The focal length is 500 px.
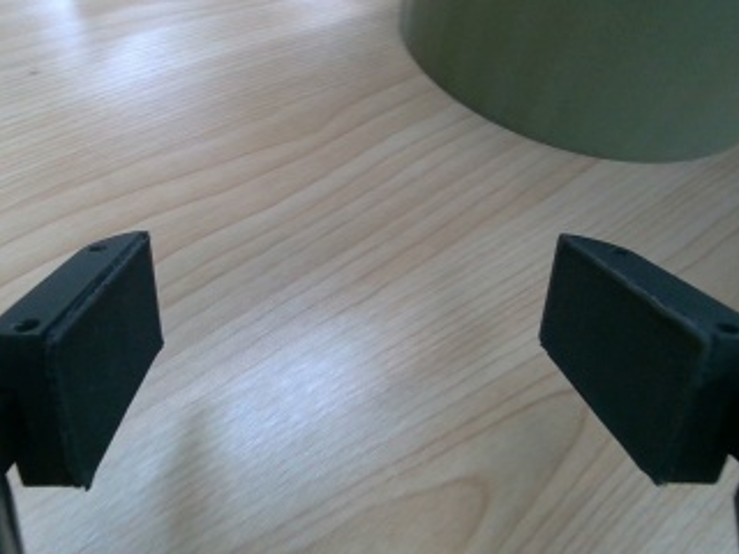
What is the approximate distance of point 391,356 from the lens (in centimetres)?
13.6

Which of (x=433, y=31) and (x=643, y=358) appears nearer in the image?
(x=643, y=358)

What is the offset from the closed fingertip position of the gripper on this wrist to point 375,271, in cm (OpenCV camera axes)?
(0.7, 0.3, 4.4)

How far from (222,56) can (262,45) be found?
0.018 metres

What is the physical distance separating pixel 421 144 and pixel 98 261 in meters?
0.131

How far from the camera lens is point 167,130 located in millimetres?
173

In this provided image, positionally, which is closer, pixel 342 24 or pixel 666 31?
pixel 666 31

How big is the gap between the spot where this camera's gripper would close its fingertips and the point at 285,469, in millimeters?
53

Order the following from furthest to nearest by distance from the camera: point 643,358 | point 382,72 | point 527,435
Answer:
point 382,72, point 527,435, point 643,358

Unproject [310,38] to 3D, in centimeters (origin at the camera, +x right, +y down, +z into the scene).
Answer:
(-2.6, -10.4, 21.5)

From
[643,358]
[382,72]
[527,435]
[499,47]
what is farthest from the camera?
[382,72]

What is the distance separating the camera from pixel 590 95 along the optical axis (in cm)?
17.3

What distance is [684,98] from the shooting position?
0.558 ft

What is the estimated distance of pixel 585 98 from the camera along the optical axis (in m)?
0.174

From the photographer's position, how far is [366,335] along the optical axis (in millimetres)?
139

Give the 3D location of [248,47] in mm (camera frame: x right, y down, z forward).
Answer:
(-51, -97, 207)

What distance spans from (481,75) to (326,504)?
154 mm

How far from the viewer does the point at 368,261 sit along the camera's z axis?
0.153 meters

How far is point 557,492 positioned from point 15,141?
197 millimetres

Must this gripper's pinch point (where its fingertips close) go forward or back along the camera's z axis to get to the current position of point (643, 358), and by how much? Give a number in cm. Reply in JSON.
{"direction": "back", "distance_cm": 2.5}

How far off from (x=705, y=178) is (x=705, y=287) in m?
0.052

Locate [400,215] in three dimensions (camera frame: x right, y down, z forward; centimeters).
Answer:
(1.0, -2.0, 16.5)

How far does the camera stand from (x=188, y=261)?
0.473ft

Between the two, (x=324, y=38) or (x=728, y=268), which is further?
(x=324, y=38)

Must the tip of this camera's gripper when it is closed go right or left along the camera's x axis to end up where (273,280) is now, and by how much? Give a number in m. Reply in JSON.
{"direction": "left", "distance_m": 0.023}

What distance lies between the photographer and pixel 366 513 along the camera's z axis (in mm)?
114

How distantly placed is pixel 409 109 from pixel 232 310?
0.108m
